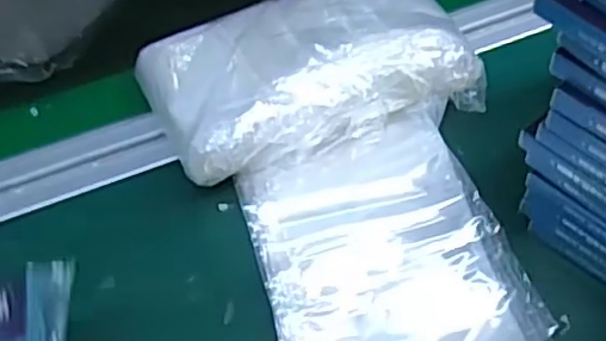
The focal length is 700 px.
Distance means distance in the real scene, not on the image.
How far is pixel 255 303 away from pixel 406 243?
0.08 metres

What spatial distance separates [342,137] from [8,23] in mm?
215

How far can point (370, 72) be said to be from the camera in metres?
0.39

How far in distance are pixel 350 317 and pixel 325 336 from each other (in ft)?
0.05

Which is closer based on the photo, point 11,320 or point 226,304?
point 11,320

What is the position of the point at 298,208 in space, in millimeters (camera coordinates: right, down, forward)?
(-2, 21, 383)

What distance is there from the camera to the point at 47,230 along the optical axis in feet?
1.31

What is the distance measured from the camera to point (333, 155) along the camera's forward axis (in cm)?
38.9

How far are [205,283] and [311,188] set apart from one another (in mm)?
75

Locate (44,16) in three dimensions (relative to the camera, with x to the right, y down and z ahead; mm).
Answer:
(-155, -93, 450)

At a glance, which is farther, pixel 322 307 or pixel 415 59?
pixel 415 59

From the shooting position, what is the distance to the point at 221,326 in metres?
0.36

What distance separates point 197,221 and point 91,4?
16.9cm

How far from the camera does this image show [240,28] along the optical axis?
0.42 meters

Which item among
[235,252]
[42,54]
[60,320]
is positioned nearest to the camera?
[60,320]

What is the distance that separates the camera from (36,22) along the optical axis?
0.45 m

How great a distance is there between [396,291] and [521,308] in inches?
2.48

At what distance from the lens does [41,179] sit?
0.43 meters

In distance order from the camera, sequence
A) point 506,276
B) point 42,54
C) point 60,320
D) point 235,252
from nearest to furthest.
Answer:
point 60,320 < point 506,276 < point 235,252 < point 42,54

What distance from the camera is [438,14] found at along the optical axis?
1.406 feet

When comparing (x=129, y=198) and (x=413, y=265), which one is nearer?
(x=413, y=265)

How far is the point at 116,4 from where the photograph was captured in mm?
489

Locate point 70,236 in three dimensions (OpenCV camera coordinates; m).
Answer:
(-0.124, 0.036, 0.396)
